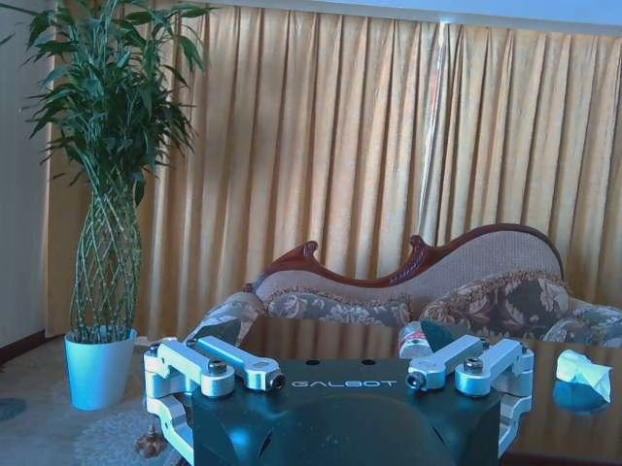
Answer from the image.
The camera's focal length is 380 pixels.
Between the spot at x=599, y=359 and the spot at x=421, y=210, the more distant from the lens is the spot at x=421, y=210.
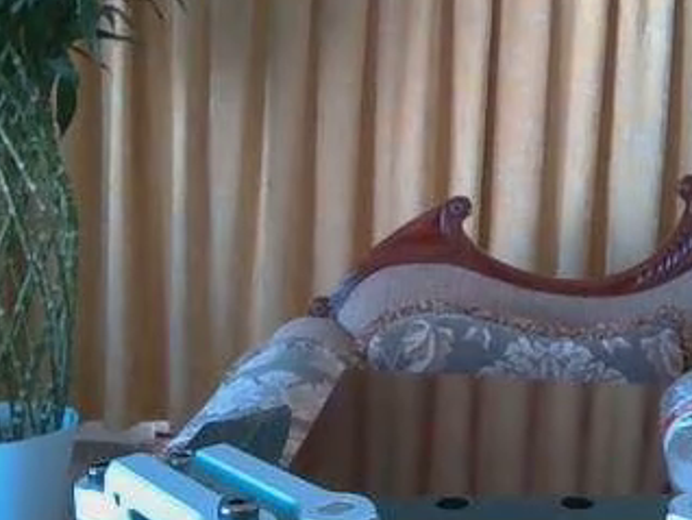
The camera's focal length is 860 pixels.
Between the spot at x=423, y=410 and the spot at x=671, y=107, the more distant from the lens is the spot at x=671, y=107.
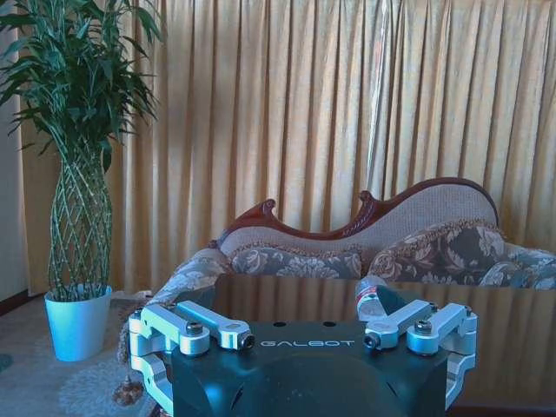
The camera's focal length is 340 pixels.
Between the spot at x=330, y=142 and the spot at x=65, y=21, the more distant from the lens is the spot at x=330, y=142.
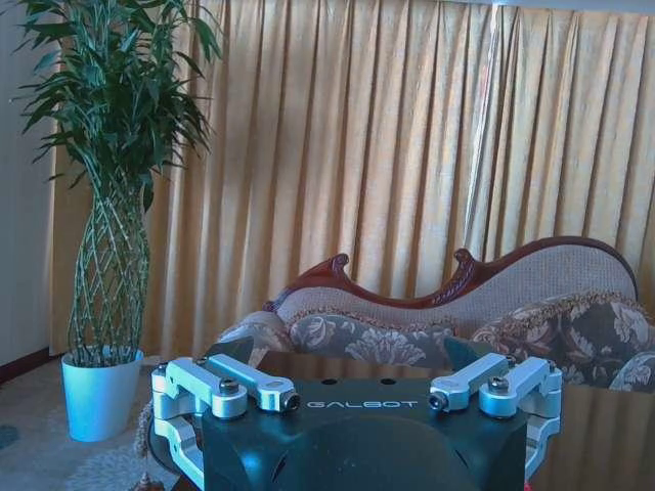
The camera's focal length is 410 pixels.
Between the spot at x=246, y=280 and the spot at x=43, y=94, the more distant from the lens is the spot at x=246, y=280.
